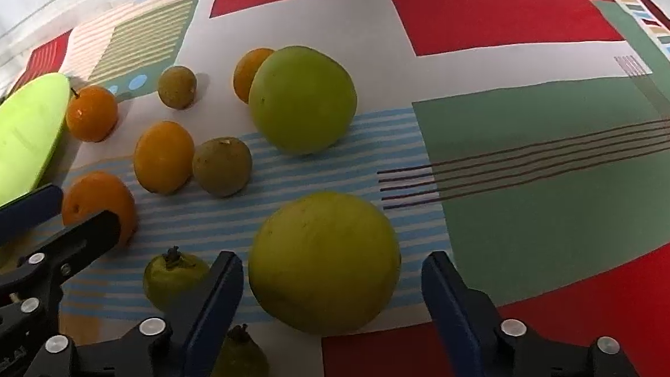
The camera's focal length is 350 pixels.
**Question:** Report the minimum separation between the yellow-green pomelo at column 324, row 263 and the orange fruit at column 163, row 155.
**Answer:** 0.071 m.

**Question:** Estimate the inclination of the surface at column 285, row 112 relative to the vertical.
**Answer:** 33°.

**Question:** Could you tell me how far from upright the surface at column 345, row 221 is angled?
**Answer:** 70°.

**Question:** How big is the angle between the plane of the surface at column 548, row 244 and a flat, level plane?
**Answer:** 0°.

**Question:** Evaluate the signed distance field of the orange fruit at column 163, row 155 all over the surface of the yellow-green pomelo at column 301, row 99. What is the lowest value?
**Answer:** 0.036 m.

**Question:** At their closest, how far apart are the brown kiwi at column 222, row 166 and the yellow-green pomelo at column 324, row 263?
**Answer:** 0.048 m.

